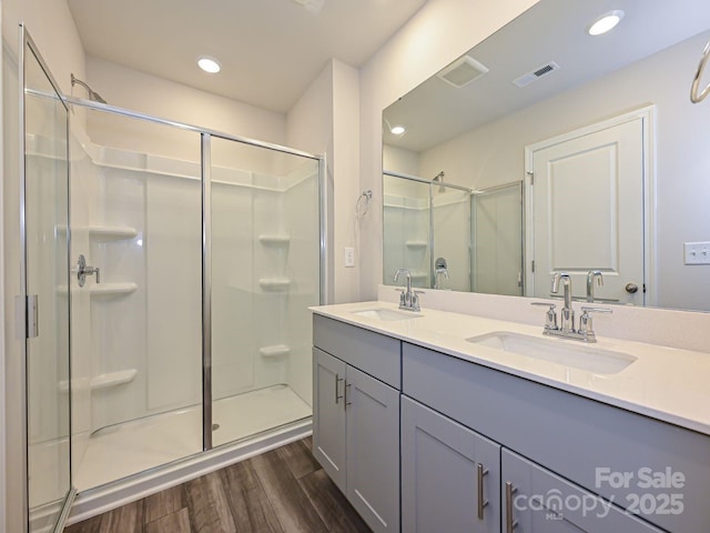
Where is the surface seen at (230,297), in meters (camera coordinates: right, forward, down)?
(-1.01, 2.34, 0.25)

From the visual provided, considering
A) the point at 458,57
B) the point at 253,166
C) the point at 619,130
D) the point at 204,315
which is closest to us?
the point at 619,130

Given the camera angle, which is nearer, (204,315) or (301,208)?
(204,315)

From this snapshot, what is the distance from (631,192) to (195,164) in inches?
99.7

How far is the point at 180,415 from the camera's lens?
2.09 meters

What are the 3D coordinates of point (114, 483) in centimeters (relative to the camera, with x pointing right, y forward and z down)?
(-115, 140, 104)

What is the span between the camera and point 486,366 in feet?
2.44

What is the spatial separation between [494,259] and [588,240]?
365 millimetres

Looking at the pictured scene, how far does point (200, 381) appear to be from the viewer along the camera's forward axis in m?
2.25

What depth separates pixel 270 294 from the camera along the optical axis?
8.22 ft

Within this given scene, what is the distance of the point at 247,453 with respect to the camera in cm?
171

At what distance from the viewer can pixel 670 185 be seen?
2.82 feet

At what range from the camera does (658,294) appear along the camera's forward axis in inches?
34.9

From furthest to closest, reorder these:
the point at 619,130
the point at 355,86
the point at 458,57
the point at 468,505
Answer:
the point at 355,86
the point at 458,57
the point at 619,130
the point at 468,505

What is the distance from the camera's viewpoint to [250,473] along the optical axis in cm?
156

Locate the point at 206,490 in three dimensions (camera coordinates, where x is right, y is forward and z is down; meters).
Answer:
(-0.73, 1.44, 1.11)

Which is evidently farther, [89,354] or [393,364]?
[89,354]

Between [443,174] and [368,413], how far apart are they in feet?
4.12

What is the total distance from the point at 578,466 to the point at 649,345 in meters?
0.55

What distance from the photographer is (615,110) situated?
97 centimetres

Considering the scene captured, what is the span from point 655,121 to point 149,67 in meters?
2.89

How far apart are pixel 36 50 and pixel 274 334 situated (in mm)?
2045
